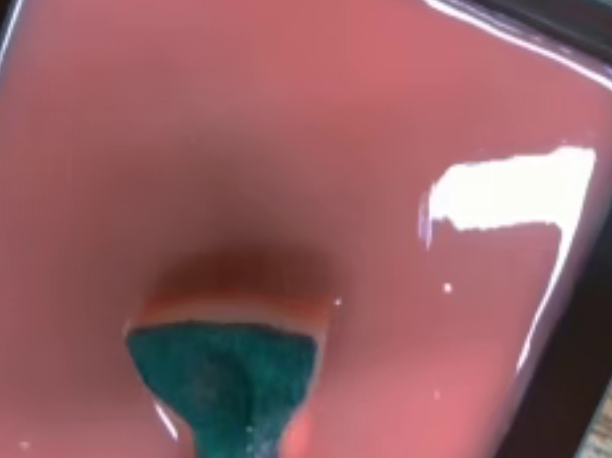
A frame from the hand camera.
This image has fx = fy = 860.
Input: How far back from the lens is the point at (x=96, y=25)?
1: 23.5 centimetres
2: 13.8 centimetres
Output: 1
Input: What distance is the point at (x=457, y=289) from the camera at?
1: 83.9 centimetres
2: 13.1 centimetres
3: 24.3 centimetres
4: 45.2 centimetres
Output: 3
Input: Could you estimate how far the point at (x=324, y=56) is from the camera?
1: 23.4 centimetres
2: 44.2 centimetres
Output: 1
